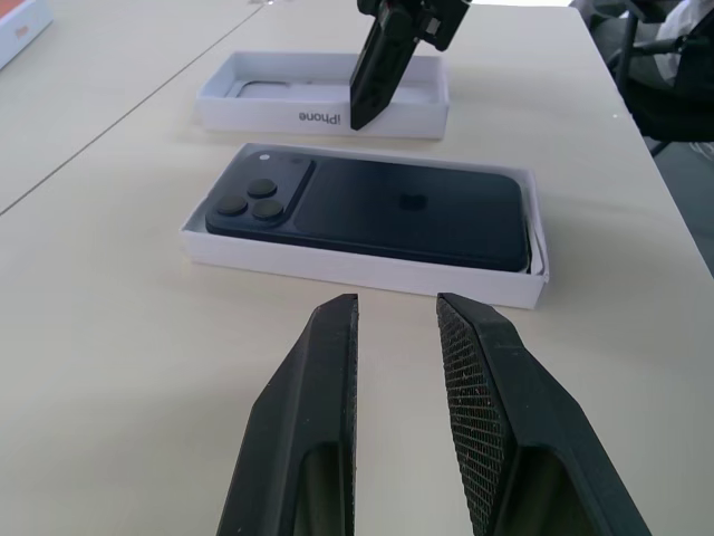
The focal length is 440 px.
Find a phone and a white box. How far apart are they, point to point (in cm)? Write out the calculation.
Phone: at (397, 211), depth ≈ 21.2 cm
White box: at (247, 86), depth ≈ 36.4 cm
Gap in the image plane ≈ 16.7 cm
Depth gap = 36.4 - 21.2 = 15.2 cm
Straight-line distance = √(gap in the image plane² + depth gap²) = √(16.7² + 15.2²) = 22.6 cm
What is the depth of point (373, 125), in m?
0.302
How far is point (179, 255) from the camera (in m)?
0.234
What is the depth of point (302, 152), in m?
0.253
